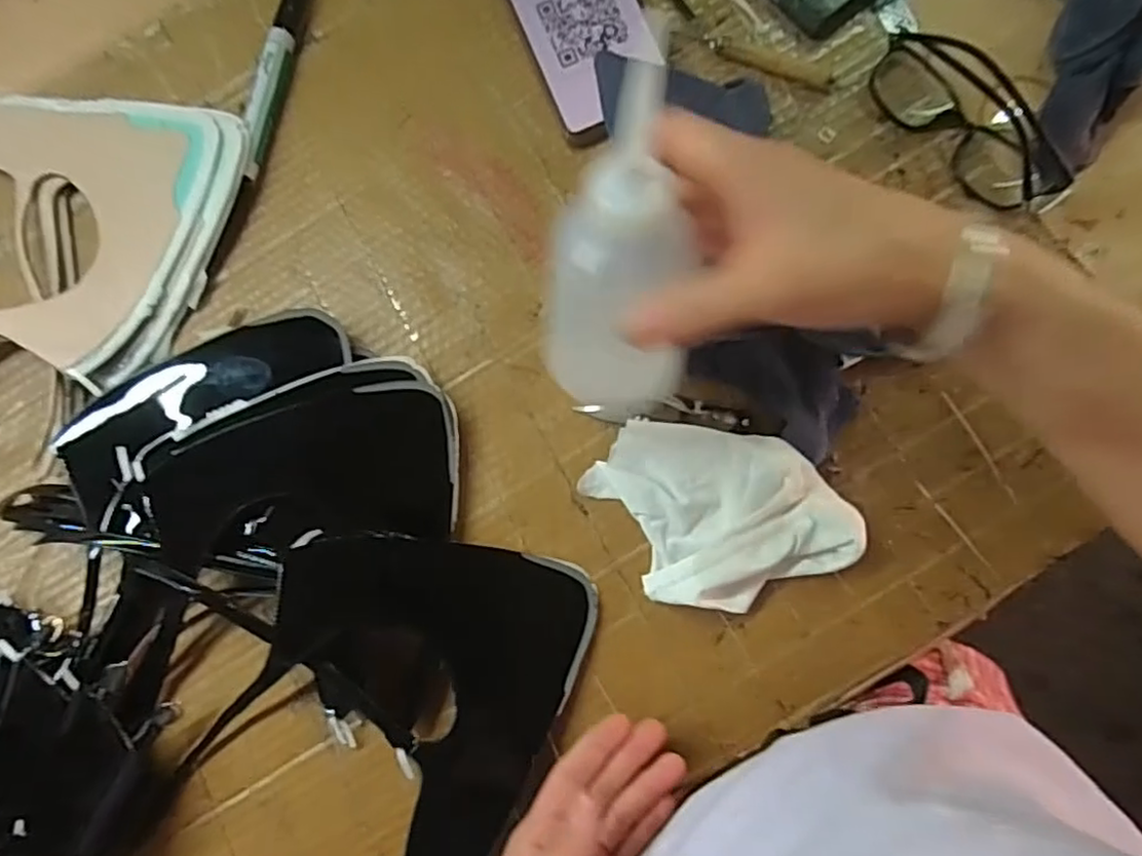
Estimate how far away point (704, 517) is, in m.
0.380
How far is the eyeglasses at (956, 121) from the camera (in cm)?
39.4
